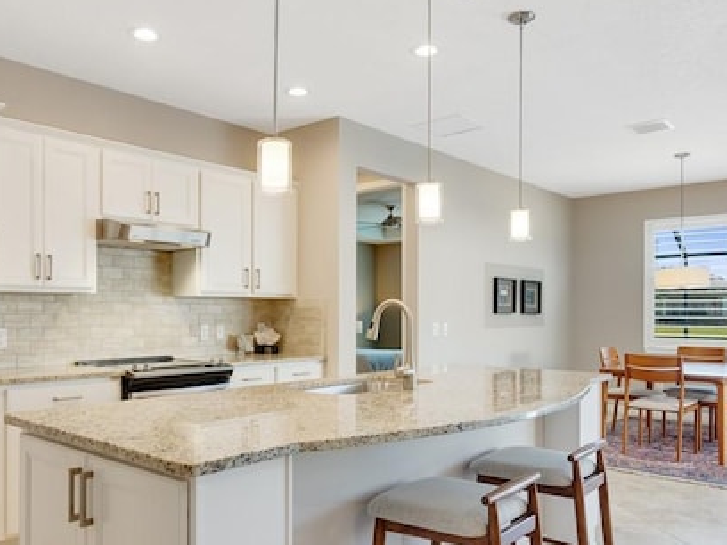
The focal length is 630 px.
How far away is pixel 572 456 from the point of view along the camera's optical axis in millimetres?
2296

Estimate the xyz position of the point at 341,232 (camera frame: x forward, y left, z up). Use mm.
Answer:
(4655, 174, 291)

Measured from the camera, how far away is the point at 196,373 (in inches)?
142

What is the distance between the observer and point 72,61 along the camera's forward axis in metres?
3.58

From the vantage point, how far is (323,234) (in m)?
4.72

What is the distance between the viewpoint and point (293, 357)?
4.62 meters

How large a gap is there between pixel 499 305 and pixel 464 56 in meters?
3.44

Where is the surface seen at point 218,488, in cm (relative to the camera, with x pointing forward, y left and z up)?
(142, 34, -50)

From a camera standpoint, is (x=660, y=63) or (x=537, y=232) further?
(x=537, y=232)

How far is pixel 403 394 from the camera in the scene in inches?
96.6

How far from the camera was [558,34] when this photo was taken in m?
3.46

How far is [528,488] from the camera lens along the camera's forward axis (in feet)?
6.61

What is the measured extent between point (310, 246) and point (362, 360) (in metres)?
2.26

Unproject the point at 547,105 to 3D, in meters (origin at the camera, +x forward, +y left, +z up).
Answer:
(4.63, -1.28, 1.17)

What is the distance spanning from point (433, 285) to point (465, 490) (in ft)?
12.2

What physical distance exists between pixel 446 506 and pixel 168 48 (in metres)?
2.83

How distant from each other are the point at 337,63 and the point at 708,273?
5157 millimetres

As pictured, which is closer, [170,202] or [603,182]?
[170,202]

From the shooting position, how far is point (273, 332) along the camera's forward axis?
4.81 m

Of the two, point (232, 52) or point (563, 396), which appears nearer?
point (563, 396)

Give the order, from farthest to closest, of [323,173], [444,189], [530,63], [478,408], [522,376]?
[444,189]
[323,173]
[530,63]
[522,376]
[478,408]

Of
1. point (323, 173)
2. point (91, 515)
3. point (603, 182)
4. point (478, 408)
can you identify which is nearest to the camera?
point (91, 515)

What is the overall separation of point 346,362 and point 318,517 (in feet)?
8.71
